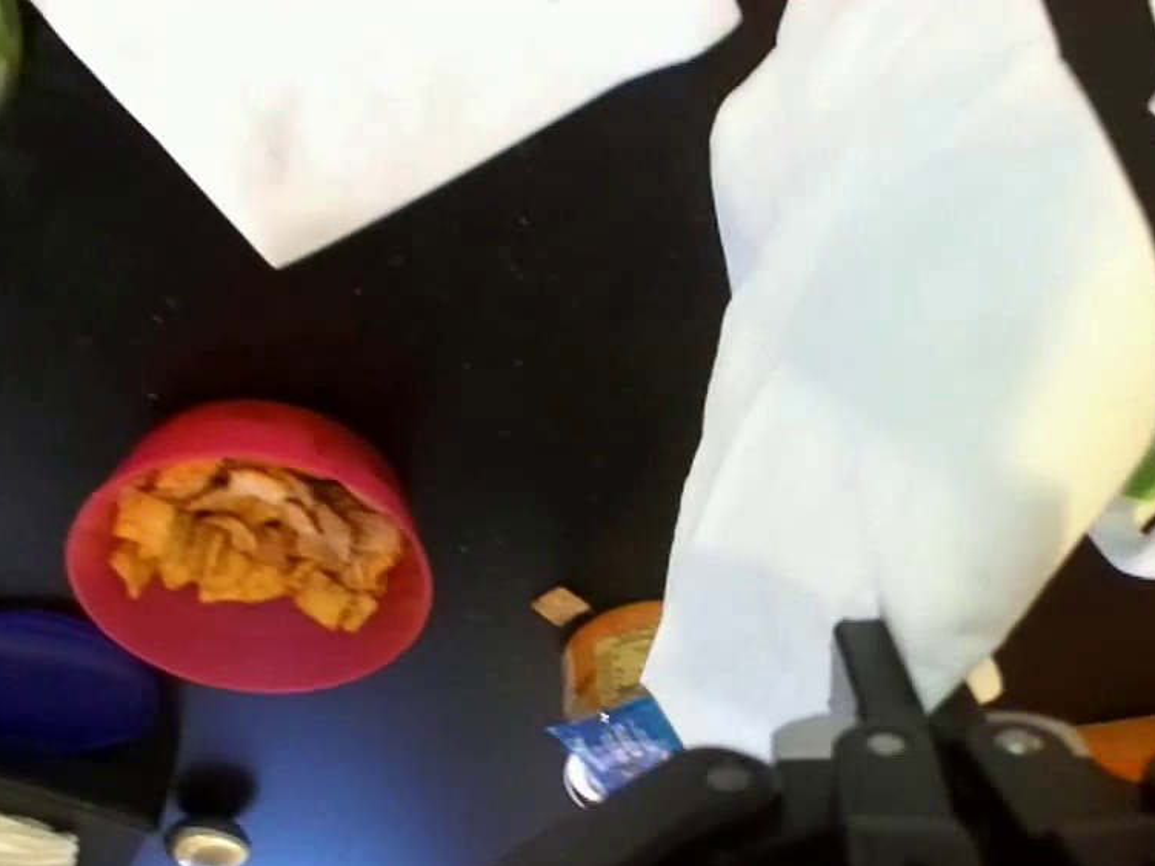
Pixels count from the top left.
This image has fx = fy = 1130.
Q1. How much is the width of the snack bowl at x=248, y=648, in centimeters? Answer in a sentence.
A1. To fit around the snack bowl at x=248, y=648, the fingers should spread 12.4 cm.

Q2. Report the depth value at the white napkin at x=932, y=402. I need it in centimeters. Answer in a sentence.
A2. Looking through the camera, the white napkin at x=932, y=402 is about 15.8 cm away.

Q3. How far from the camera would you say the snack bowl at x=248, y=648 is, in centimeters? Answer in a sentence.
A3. In camera coordinates, the snack bowl at x=248, y=648 has a depth of 44.1 cm.

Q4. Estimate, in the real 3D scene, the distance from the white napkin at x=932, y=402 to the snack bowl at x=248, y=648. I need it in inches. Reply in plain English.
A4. Straight-line distance, the white napkin at x=932, y=402 to the snack bowl at x=248, y=648: 14.0 in.

